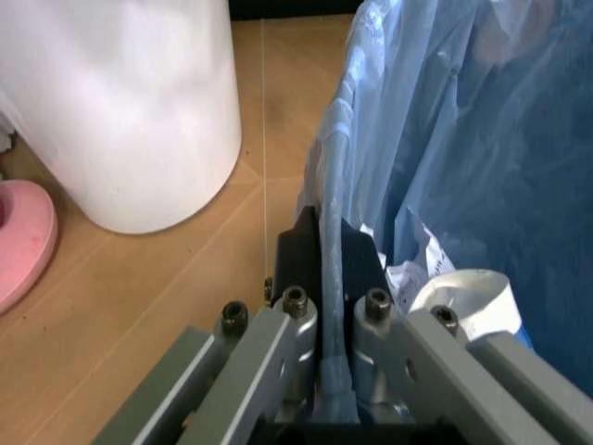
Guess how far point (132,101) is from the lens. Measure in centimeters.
Depth: 36.8 centimeters.
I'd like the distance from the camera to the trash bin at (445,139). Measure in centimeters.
20.8 centimeters from the camera.
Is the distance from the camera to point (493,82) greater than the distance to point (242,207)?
No.
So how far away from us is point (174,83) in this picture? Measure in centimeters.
38.8 centimeters.
